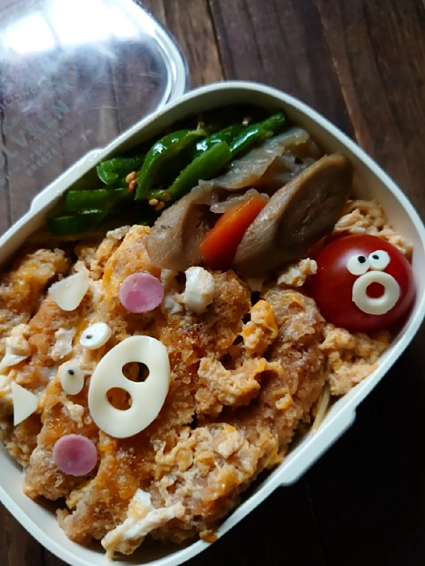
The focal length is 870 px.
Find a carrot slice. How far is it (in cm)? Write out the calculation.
Location: (229, 233)
Endpoints: (206, 265), (257, 195)
Span in the image = sqrt((257 - 206)^2 + (265 - 195)^2) = 87 px
Real span: about 2.6 cm
Depth = focal length * real span / span in the image = 870 * 2.6 / 87 = 26.0 cm
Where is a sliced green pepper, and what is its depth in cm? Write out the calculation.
Location: (196, 173)
Endpoints: (158, 200), (229, 149)
Span in the image = sqrt((229 - 158)^2 + (200 - 149)^2) = 87 px
Real span: about 2.7 cm
Depth = focal length * real span / span in the image = 870 * 2.7 / 87 = 27.0 cm
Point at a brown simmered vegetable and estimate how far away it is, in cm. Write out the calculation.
Location: (295, 217)
Endpoints: (240, 274), (348, 161)
Span in the image = sqrt((348 - 240)^2 + (274 - 161)^2) = 156 px
Real span: about 4.8 cm
Depth = focal length * real span / span in the image = 870 * 4.8 / 156 = 26.8 cm
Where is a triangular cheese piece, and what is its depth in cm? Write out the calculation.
Location: (22, 403)
Endpoints: (21, 422), (22, 387)
Span in the image = sqrt((22 - 21)^2 + (422 - 387)^2) = 35 px
Real span: about 1.0 cm
Depth = focal length * real span / span in the image = 870 * 1.0 / 35 = 24.9 cm
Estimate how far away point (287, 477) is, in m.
0.25
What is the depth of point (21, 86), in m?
0.34
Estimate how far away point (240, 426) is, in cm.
25.1
